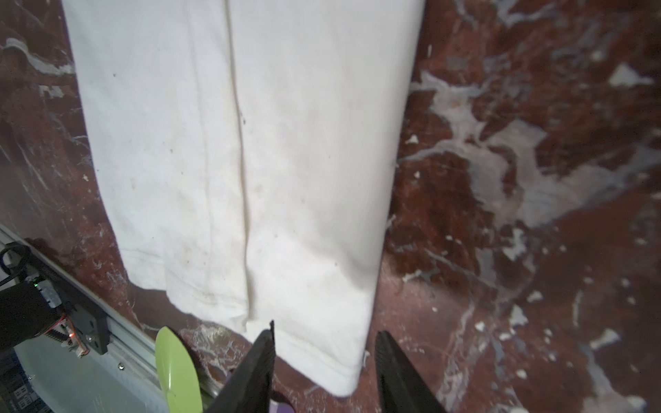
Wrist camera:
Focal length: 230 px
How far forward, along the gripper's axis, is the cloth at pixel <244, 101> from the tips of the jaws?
59mm
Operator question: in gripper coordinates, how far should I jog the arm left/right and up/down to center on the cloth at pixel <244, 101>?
left by 35mm; up by 80mm
